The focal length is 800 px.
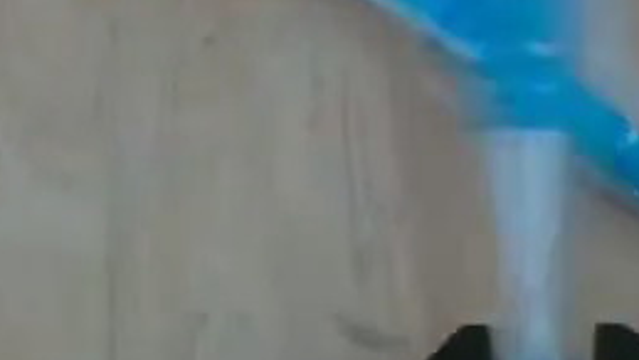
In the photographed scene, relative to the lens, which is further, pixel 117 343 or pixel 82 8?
pixel 82 8

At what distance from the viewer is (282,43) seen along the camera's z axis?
0.136 m

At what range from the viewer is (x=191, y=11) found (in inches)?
5.52

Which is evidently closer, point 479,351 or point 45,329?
point 479,351

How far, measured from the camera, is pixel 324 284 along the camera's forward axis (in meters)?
0.121

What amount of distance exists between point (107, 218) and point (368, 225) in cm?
4.0

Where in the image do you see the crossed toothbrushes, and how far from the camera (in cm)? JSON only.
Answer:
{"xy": [605, 159], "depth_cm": 11.6}

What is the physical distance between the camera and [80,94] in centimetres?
13.8

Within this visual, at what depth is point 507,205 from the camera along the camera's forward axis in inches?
4.78

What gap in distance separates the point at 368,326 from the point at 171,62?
55mm

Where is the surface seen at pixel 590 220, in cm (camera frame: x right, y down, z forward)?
(4.2, 0.6, 11.9)

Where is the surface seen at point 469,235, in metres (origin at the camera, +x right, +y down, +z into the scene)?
(0.023, 0.009, 0.121)

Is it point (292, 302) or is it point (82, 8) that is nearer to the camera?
point (292, 302)

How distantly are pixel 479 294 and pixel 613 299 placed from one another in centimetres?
2.0

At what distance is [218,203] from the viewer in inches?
5.05

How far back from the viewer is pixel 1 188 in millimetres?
134

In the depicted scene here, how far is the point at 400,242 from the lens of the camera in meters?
0.122
